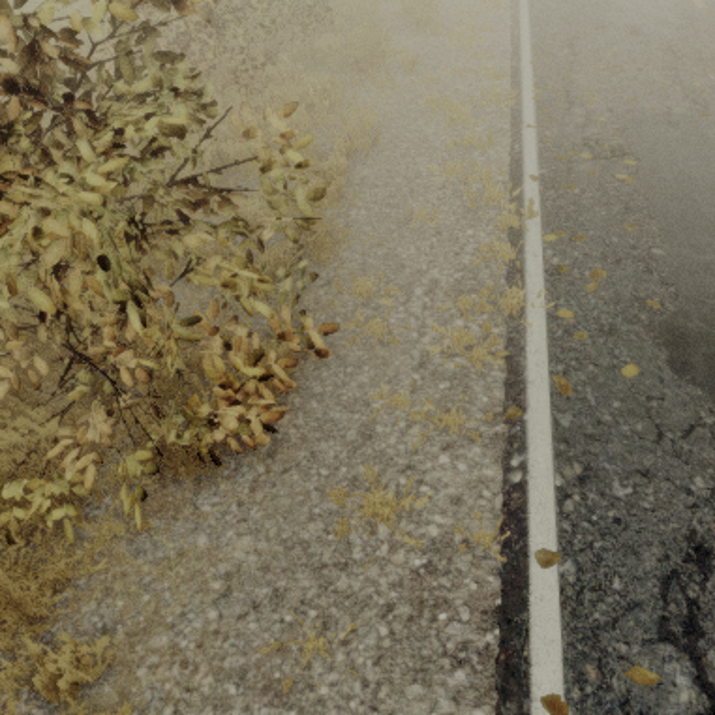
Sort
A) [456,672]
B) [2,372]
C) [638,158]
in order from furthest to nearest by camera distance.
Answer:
[638,158], [2,372], [456,672]

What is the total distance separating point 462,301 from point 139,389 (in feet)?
8.99

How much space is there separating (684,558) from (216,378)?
9.75 ft

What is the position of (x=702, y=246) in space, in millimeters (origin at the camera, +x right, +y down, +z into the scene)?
(3436, -1103, 5540)

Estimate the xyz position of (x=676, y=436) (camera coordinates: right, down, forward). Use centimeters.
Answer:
(227, 55, 403)

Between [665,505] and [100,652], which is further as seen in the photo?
[665,505]

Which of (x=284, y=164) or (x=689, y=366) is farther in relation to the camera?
(x=689, y=366)

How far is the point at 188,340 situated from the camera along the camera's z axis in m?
3.47

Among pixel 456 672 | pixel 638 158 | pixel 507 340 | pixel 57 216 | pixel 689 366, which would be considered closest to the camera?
pixel 57 216

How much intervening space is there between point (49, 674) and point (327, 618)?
4.62 feet

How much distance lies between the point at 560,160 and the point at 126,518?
6024mm

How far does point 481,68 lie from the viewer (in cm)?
961

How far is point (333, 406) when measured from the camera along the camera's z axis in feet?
15.6

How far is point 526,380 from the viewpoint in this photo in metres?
4.60

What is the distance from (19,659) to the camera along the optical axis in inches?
143

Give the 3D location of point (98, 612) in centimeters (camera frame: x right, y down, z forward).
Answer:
(-147, 147, 377)

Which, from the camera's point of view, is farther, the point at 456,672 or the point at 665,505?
the point at 665,505

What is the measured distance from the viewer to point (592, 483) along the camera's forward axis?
388 centimetres

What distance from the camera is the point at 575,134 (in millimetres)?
7512

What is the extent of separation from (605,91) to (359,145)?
12.9 feet

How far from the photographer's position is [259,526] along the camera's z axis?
4.07m

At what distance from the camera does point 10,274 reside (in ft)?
9.63

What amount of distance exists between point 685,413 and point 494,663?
224 centimetres
